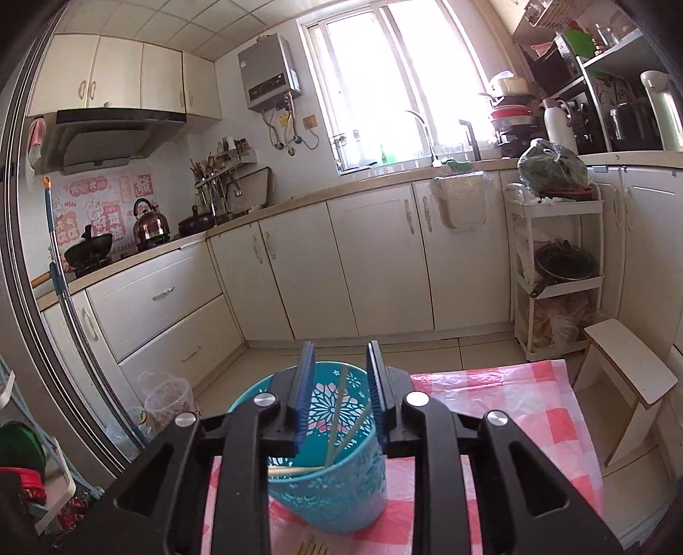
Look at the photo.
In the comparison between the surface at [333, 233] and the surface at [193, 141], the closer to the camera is the surface at [333, 233].
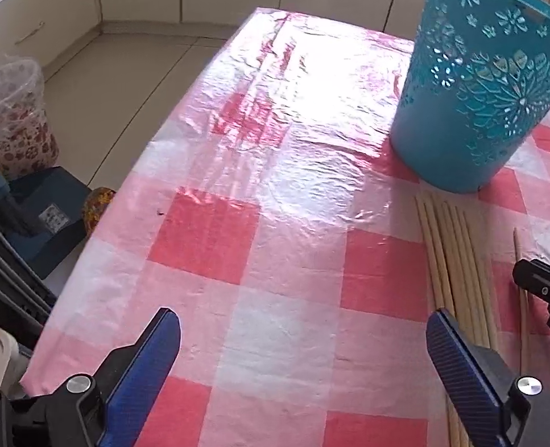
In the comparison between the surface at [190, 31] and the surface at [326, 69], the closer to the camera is the surface at [326, 69].
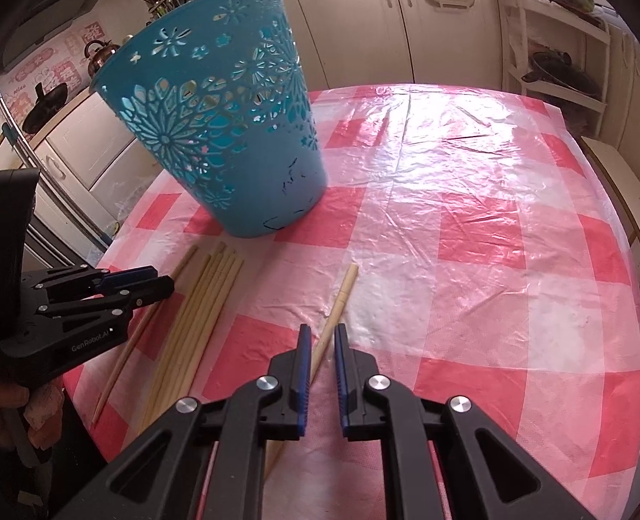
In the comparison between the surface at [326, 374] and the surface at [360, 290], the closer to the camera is the surface at [326, 374].
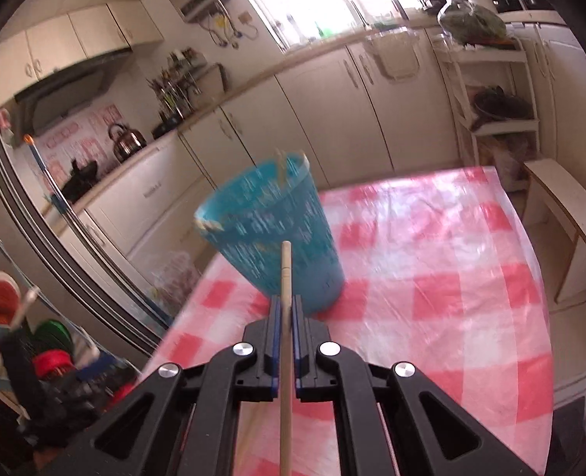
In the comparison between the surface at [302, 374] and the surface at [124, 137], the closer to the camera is the surface at [302, 374].
